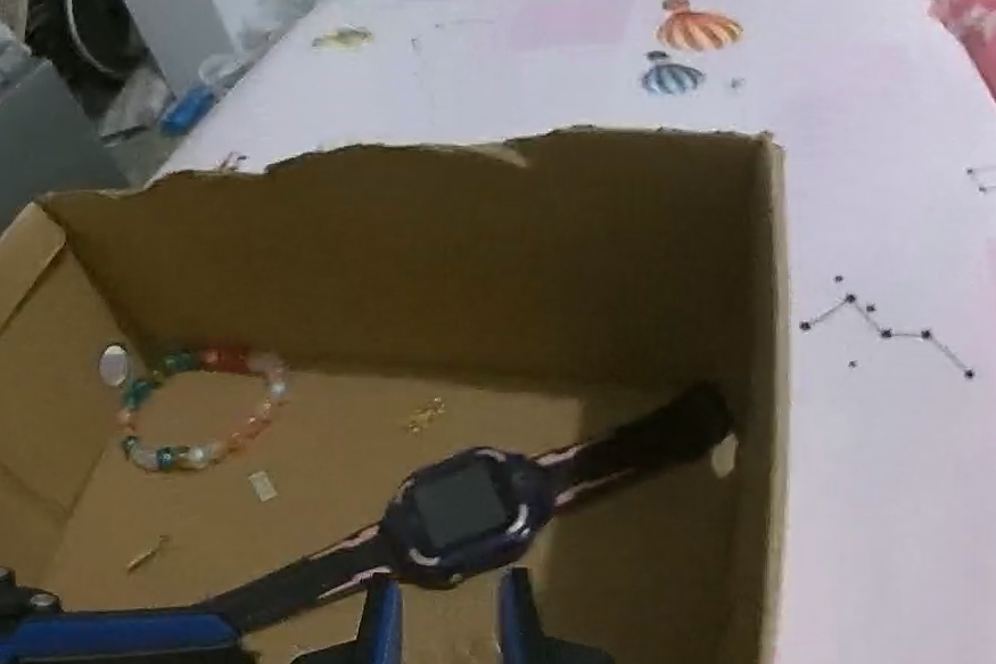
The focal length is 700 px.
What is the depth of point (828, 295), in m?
0.259
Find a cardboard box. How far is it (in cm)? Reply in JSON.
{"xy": [551, 286], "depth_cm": 23.1}
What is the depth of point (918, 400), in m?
0.218
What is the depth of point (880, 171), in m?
0.284
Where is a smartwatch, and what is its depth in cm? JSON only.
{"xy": [463, 518], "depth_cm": 23.2}
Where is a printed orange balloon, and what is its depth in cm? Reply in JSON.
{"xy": [691, 30], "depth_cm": 40.8}
